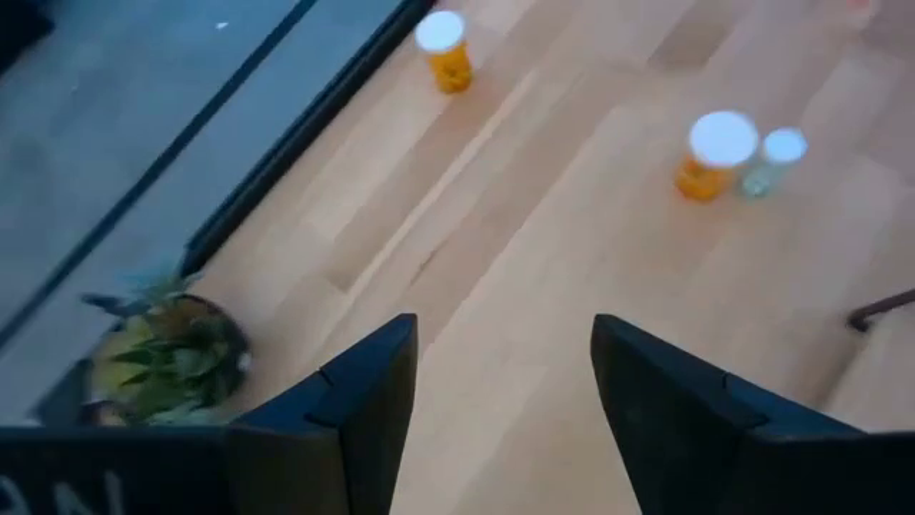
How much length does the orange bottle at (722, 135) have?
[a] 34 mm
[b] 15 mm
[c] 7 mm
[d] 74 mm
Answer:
[d] 74 mm
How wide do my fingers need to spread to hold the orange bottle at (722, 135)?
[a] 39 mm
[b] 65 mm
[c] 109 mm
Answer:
[a] 39 mm
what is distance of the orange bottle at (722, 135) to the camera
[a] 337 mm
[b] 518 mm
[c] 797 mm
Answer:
[a] 337 mm
